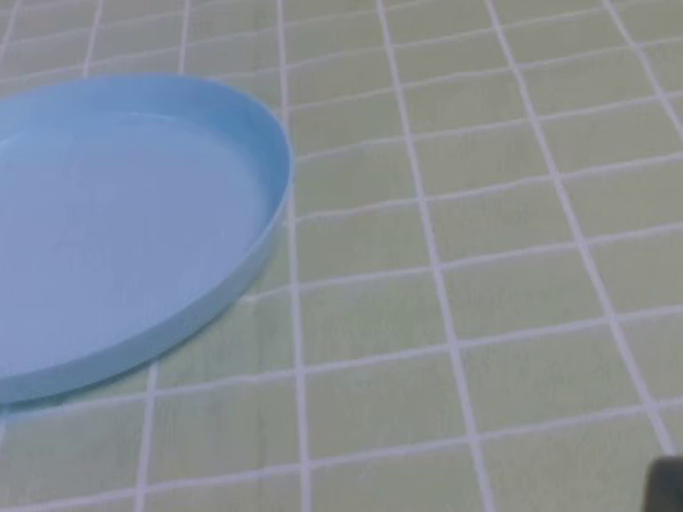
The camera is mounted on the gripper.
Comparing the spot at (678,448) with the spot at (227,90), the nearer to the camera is the spot at (678,448).
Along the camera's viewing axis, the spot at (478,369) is 32.4 centimetres out.
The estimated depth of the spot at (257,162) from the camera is 41.5 centimetres.
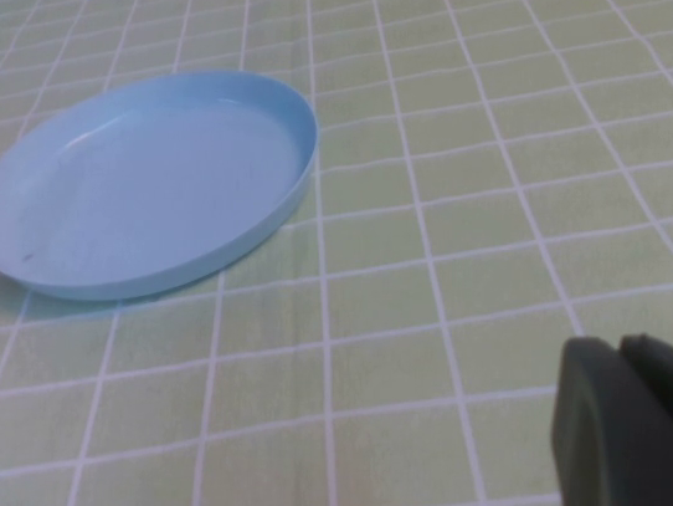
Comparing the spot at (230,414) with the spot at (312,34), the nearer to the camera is the spot at (230,414).
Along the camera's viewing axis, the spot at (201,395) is 29.1 centimetres out.
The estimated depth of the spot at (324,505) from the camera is 25.2 centimetres.
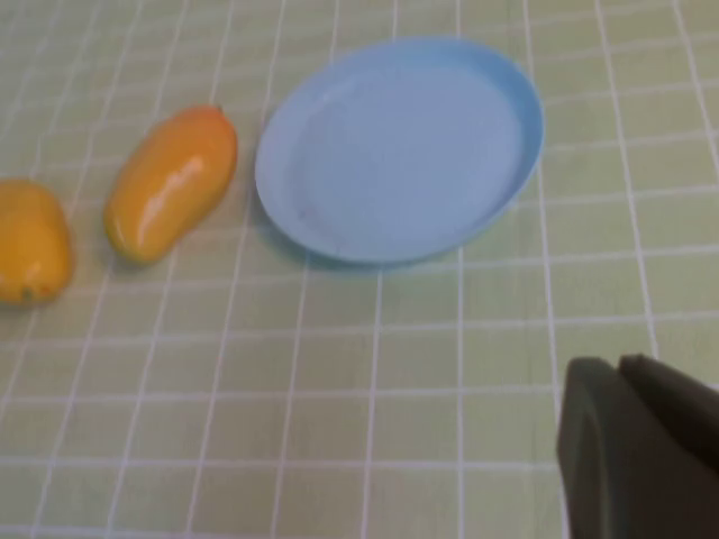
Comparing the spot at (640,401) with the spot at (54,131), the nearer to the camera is the spot at (640,401).
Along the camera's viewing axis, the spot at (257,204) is 43.5 centimetres out.
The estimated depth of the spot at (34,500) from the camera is 37.0 centimetres.
